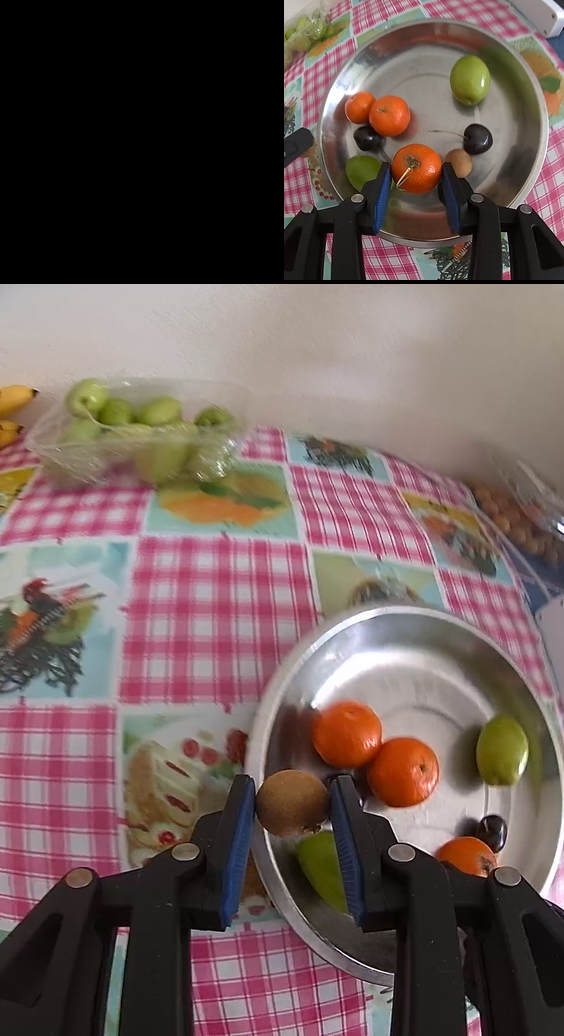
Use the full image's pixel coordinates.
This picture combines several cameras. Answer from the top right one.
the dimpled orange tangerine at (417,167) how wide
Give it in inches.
1.3 inches
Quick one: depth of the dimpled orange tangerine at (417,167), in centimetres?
Maybe 10.7 centimetres.
